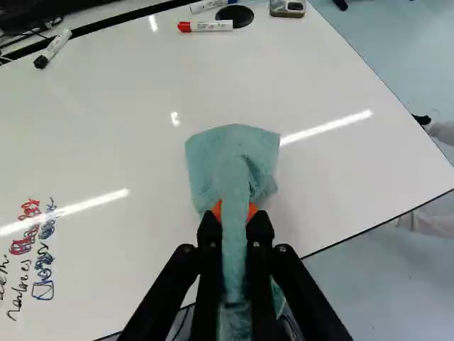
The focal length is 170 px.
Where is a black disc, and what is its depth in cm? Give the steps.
Pixel: (238, 13)
Edge pixels: (216, 16), (253, 16)
Size in pixels = 253 - 216 = 37 px
Physical size ≈ 8.6 cm
Depth = focal length * physical size / size in pixels = 170 * 8.6 / 37 = 39.5 cm
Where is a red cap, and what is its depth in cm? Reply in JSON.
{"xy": [183, 26], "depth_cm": 36.3}
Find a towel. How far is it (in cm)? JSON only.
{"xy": [230, 159], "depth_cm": 14.6}
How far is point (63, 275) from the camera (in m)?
0.219
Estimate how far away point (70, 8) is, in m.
0.398
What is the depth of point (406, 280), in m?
0.832
